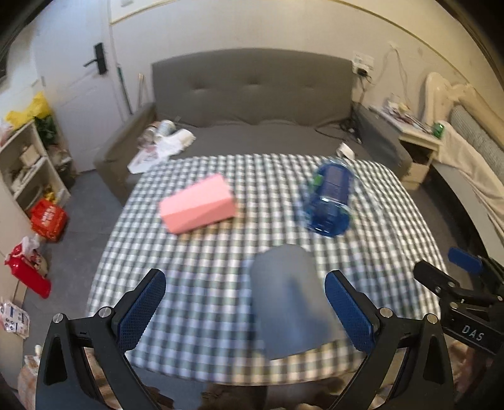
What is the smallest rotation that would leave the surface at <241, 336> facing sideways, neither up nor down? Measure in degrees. Roughly 90°
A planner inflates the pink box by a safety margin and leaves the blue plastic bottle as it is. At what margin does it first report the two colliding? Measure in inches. Roughly 3.6in
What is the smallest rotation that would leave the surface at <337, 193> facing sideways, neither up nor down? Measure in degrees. Roughly 87°
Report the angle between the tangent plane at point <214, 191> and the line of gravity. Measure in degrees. Roughly 61°
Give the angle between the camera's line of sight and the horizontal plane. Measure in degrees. Roughly 46°
